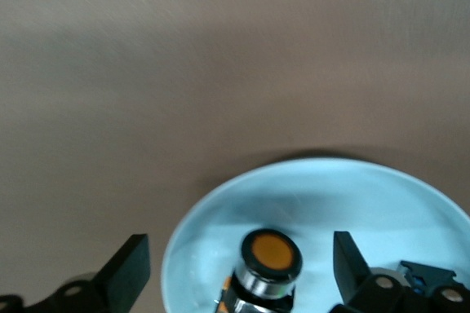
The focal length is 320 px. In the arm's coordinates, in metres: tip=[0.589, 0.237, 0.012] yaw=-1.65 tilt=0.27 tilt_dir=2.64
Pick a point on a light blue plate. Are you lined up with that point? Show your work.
Light blue plate: at (397, 218)
Spot straight below the gripper: (250, 214)
Error right in the image ≈ 0.083 m
Error up in the image ≈ 0.003 m
Image right, in the arm's axes = (cos(yaw), sin(yaw)) = (cos(-1.65), sin(-1.65)) = (-0.079, -0.997)
Image up, in the arm's axes = (-sin(yaw), cos(yaw)) = (0.997, -0.079)
Move = error right × image right + error up × image up = 0.083 × (-0.079, -0.997) + 0.003 × (0.997, -0.079) = (-0.004, -0.083) m
New position = tip + move = (0.589, 0.237) + (-0.004, -0.083) = (0.585, 0.154) m
Length of the move = √((-0.004)² + (-0.083)²) = 0.083 m
Lined up (within 0.02 m)? 0.083 ≥ 0.02, so no
